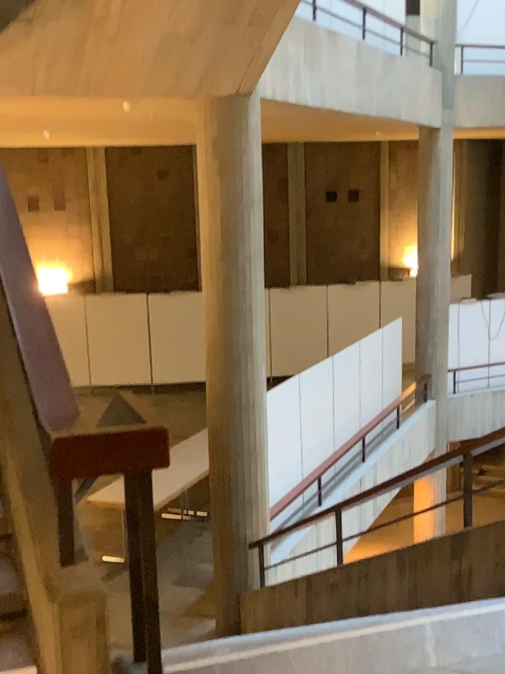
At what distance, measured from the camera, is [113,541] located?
359cm

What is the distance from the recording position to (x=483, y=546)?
4.81 metres

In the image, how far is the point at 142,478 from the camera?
2737 millimetres

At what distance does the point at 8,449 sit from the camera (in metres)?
3.28

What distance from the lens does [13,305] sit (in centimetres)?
345

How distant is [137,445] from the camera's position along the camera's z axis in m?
2.66
